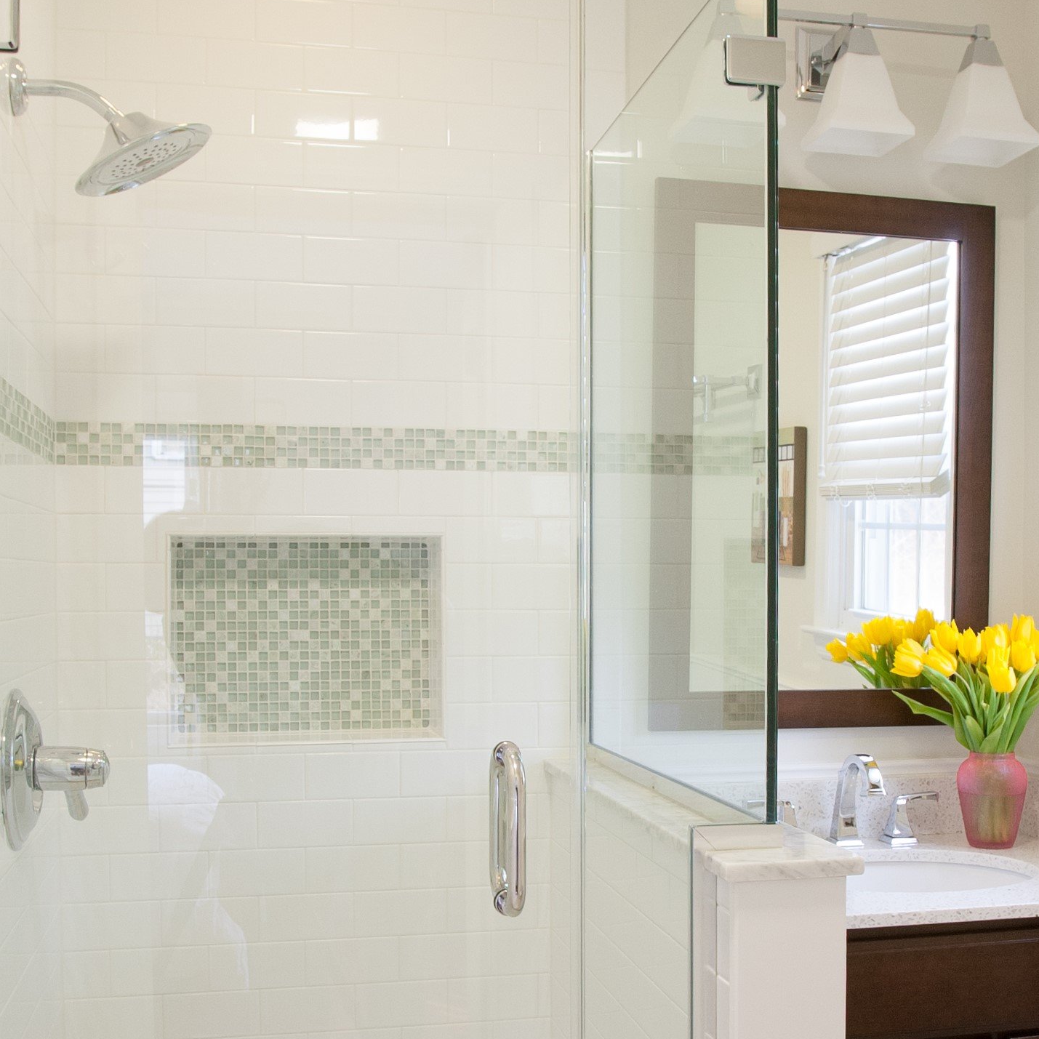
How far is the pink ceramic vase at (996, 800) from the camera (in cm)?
250.2
